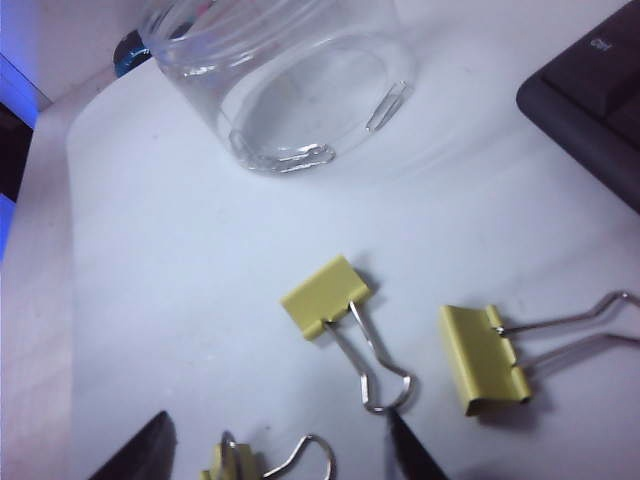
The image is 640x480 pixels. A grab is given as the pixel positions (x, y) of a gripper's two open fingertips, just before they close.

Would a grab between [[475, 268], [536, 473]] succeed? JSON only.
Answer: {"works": true}

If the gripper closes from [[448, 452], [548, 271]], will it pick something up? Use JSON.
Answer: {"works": false, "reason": "slips"}

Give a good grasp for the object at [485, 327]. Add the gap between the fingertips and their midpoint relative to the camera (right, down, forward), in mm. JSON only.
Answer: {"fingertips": [[445, 274], [514, 478]], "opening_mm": 55, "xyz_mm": [38, 32, 118]}

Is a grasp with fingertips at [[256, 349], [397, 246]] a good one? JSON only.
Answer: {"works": true}

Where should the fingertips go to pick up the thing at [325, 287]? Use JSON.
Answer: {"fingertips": [[241, 352], [414, 242]]}

